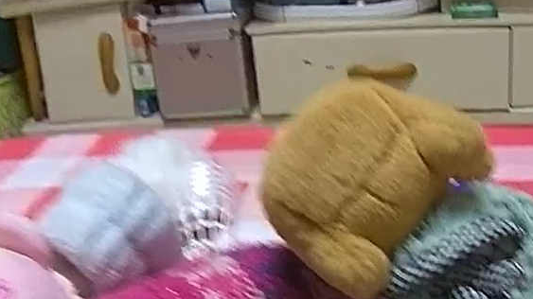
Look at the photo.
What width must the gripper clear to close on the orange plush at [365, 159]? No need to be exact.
roughly 7 cm
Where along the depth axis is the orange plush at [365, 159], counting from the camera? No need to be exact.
22 cm or so.
